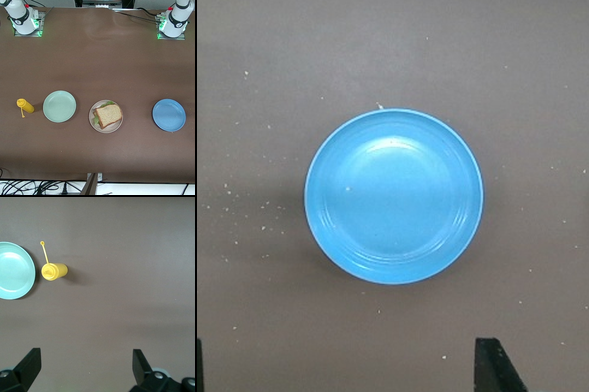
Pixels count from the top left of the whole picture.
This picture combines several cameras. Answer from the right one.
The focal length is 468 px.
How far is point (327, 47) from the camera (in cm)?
52.0
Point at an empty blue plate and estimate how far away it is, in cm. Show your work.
Location: (393, 195)
Edge pixels: (304, 196), (483, 196)
Span in the image = 483 - 304 = 179 px
Physical span ≈ 19.9 cm
Distance from the camera = focal length * physical span / span in the image = 468 * 19.9 / 179 = 52.0 cm
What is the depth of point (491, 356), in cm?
13.3
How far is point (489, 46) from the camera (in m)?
0.525
